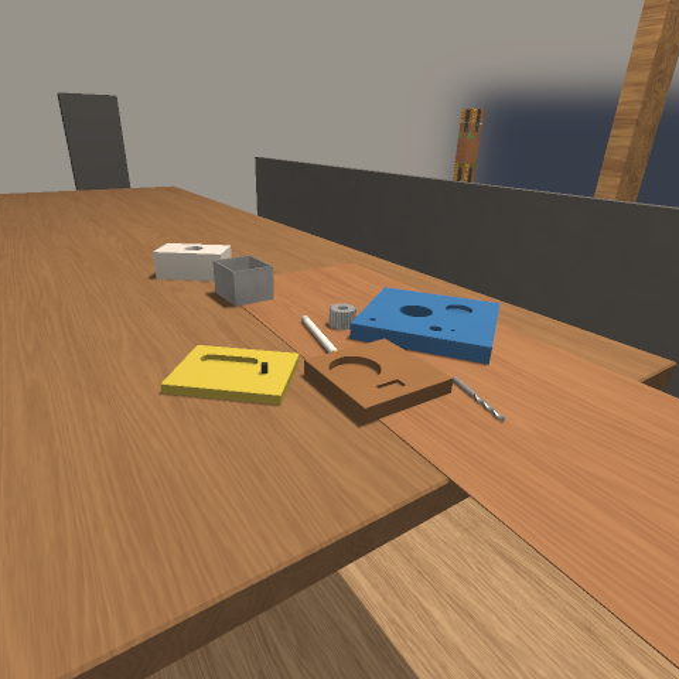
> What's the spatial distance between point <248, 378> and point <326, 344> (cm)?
10.0cm
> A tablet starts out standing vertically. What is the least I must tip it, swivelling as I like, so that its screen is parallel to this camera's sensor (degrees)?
25 deg
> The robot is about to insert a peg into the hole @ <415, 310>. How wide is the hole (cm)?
3.8cm
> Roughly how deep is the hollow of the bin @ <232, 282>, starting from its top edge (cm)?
4.2cm
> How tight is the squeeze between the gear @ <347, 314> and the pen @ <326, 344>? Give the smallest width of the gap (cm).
1.9cm
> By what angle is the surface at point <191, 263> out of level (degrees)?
90 deg
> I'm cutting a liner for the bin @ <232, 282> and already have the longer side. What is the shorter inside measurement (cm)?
5.0cm
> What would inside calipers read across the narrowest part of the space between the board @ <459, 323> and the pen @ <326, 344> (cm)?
2.7cm
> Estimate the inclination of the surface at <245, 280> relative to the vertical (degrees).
0 deg
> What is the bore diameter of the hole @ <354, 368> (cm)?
4.6cm
